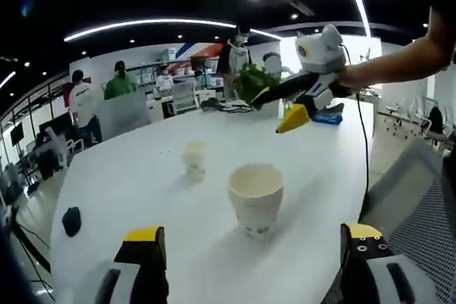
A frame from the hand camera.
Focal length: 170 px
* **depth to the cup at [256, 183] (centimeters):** 23.8
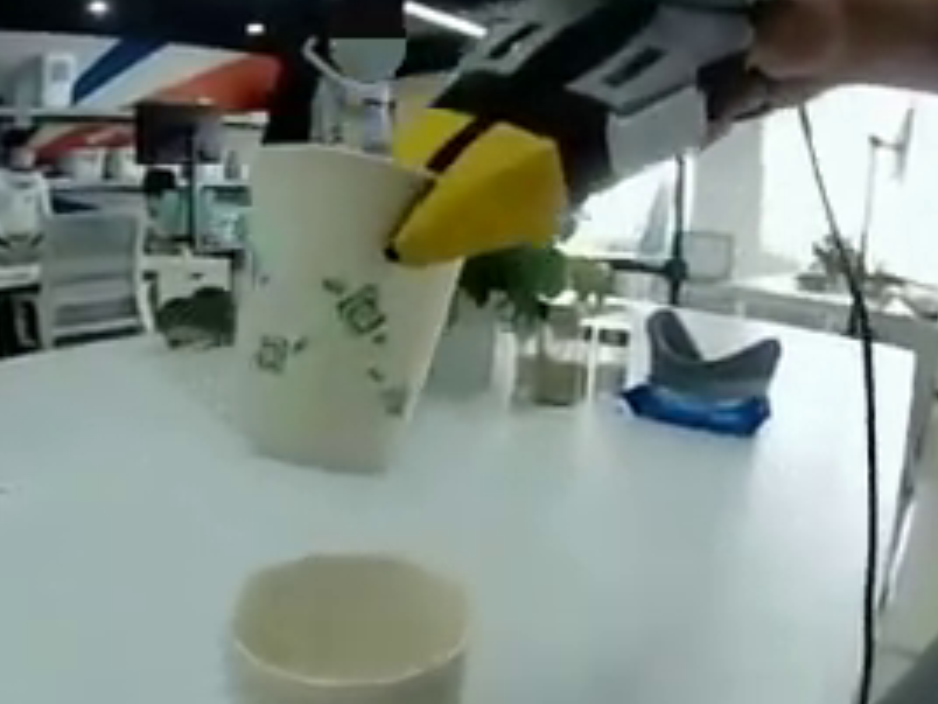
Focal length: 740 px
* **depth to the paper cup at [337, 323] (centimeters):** 19.3
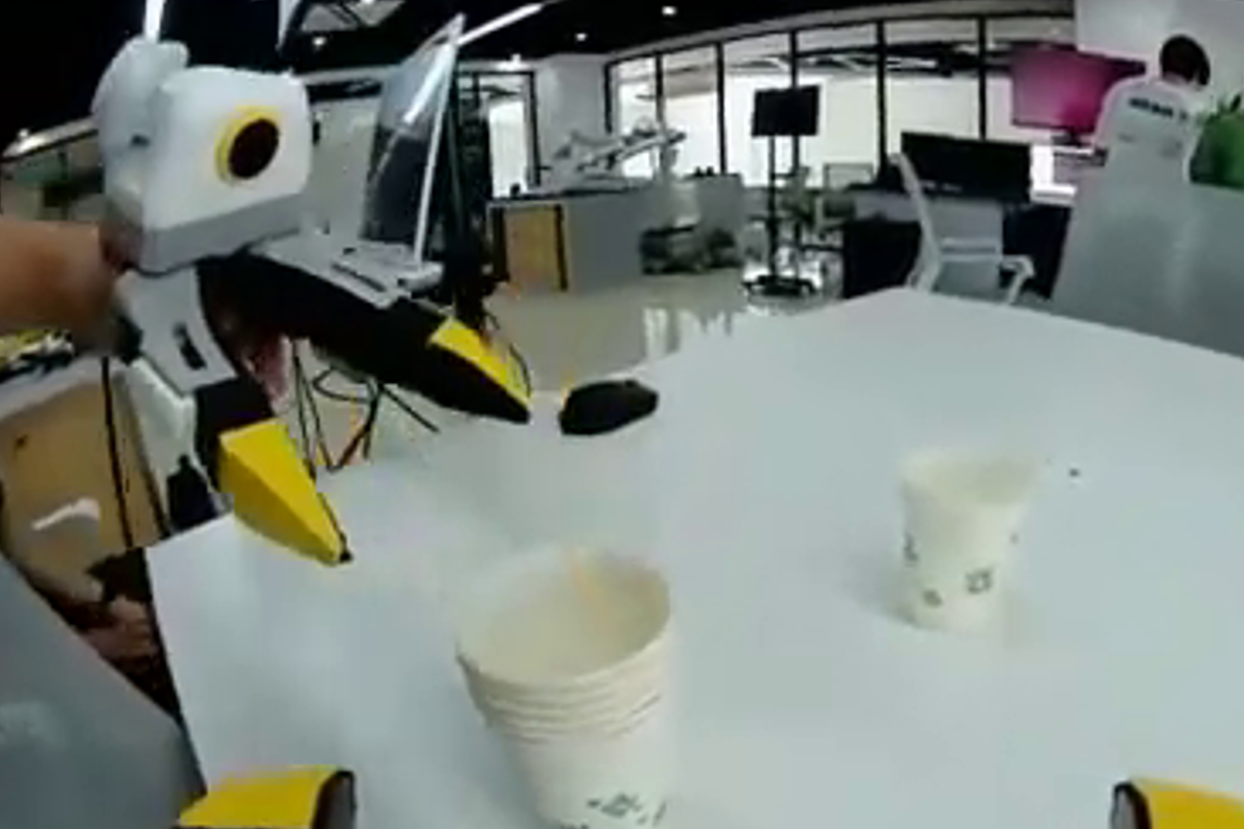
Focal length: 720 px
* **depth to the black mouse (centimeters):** 66.5
